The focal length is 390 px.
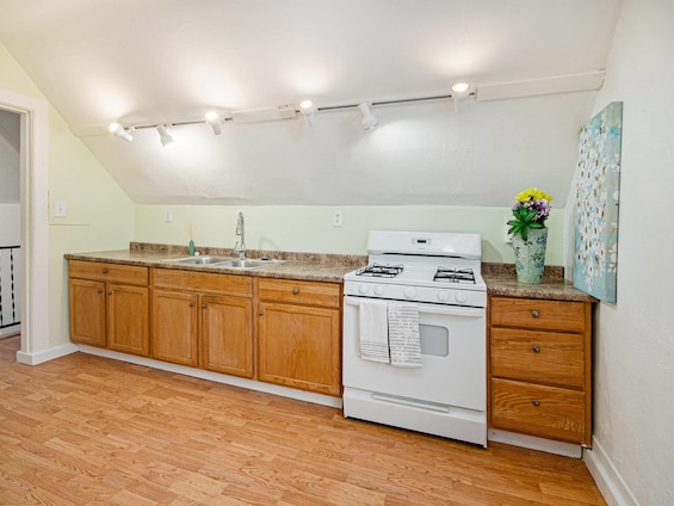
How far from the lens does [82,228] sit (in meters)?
3.36

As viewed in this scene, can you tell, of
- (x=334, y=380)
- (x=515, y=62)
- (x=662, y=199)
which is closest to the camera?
(x=662, y=199)

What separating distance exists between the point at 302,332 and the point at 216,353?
0.71m

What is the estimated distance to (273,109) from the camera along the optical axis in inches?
98.3

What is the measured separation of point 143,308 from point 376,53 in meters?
2.41

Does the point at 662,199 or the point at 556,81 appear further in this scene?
the point at 556,81

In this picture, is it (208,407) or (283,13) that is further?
(208,407)

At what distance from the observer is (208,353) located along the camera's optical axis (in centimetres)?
273

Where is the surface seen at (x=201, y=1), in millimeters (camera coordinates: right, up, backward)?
(-716, 1319, -2039)

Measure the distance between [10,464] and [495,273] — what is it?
9.28 feet

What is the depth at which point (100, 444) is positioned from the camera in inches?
79.1

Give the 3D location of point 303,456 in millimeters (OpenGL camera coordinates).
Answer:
(-169, -1023, -1960)

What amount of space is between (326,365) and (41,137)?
2794mm

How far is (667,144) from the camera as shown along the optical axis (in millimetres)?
1296

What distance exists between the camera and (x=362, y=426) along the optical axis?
2.26 m

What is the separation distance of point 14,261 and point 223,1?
4369 millimetres

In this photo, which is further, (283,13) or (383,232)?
(383,232)

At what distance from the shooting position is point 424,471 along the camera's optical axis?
1855 mm

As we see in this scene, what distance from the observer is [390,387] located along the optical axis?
220 centimetres

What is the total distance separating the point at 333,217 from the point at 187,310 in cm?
126

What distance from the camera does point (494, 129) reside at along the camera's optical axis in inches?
88.0

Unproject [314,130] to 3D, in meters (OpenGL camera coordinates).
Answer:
(-0.15, 0.80, -2.56)

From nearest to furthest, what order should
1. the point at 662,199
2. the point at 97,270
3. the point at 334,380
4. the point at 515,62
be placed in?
the point at 662,199, the point at 515,62, the point at 334,380, the point at 97,270
